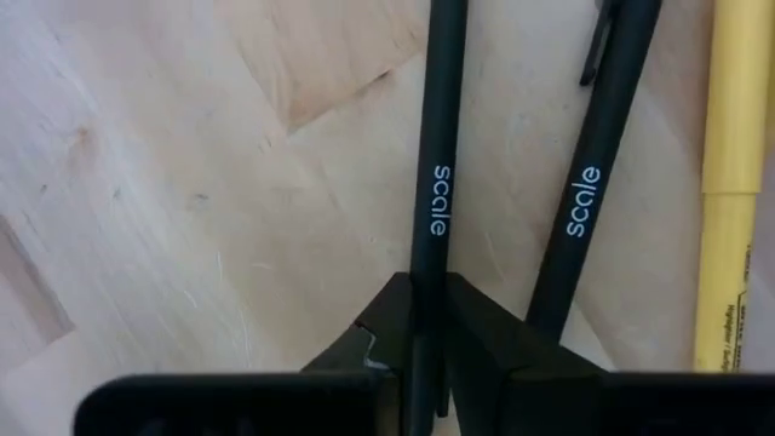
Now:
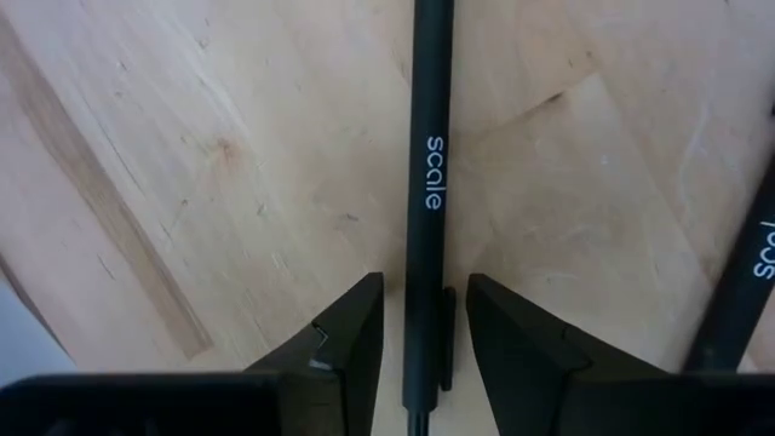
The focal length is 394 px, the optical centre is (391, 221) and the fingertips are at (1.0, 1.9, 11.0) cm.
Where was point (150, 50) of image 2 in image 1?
out of view
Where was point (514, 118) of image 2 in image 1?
[346, 94]
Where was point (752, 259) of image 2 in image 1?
[566, 219]
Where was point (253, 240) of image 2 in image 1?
[110, 222]
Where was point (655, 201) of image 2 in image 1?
[484, 171]
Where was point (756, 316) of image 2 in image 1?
[577, 273]
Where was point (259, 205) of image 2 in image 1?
[116, 188]
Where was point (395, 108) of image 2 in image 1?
[239, 90]
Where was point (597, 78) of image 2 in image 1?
[421, 58]
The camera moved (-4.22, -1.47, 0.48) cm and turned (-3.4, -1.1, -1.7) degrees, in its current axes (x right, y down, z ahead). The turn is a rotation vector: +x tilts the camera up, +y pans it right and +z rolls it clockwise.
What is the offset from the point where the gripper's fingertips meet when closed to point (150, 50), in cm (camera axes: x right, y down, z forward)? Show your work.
In image 1: out of view, so can't triangulate
Depth ≈ 10.9 cm
Right of the camera = (x − centre x) × depth / focal length = (150 − 391) × 10.9 / 394 = -6.7 cm
Down from the camera = (y − centre y) × depth / focal length = (50 − 221) × 10.9 / 394 = -4.7 cm
Offset = (right, down, depth) − fingertips = (-6.7, -4.7, 10.9) − (1.0, 1.9, 11.0) = (-7.7, -6.6, -0.1) cm
Between the fingers? no
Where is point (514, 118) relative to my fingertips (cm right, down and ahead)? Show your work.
In image 1: (346, 94)
Lens distortion: small
Without the rotation = (346, 94) rotated by (3.4, 1.1, 1.7) degrees = (357, 67)
Disparity in x = 357 − 514 = -157 px
Pixels from centre = 357 − 391 = -34 px
Depth = (focal length × move right − pixels from centre × move ahead) / disparity = (394 × (-4.22) − (-34) × 0.48) / (-157) = (-1662.68 − (-16.32)) / (-157) = -1646.36 / (-157) = 10.5 cm
Right of the camera = (x − centre x) × depth / focal length = (514 − 391) × 10.5 / 394 = 3.3 cm
Down from the camera = (y − centre y) × depth / focal length = (118 − 221) × 10.5 / 394 = -2.7 cm
Offset = (right, down, depth) − fingertips = (3.3, -2.7, 10.5) − (1.0, 1.9, 11.0) = (2.3, -4.6, -0.5) cm
Between the fingers? no
